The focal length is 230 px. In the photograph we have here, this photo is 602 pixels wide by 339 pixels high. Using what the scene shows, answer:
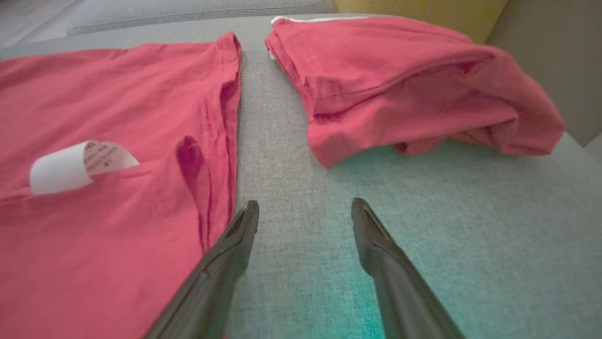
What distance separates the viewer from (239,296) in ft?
0.34

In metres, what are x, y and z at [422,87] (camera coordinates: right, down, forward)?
(0.065, -0.054, 0.124)

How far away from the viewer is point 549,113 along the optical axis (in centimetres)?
12.6

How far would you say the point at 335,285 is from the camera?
0.353 feet

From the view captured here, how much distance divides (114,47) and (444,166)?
1.017 ft

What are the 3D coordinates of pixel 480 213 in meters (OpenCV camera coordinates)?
(0.104, 0.015, 0.132)

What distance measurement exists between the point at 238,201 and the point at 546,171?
209 mm

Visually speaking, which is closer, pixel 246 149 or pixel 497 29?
pixel 246 149

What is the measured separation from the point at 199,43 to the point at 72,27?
40.8 centimetres

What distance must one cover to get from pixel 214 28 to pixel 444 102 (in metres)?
0.26

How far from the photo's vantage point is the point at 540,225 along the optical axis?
13.0 cm

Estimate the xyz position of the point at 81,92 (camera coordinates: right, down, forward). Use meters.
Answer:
(-0.171, -0.074, 0.172)

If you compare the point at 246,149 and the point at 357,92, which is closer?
the point at 357,92

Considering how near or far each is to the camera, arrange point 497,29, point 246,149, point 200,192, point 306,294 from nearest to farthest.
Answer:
point 306,294, point 200,192, point 246,149, point 497,29

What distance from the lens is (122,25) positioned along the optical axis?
402 mm

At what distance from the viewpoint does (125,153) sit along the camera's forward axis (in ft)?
0.43

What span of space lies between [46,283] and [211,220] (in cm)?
8.0

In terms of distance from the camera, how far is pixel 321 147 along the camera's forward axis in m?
0.13

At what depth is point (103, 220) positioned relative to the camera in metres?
0.11

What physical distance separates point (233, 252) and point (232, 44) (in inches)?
8.01

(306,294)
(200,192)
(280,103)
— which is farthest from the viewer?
(280,103)

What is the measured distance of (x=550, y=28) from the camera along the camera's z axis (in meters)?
0.35

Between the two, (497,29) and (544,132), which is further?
(497,29)
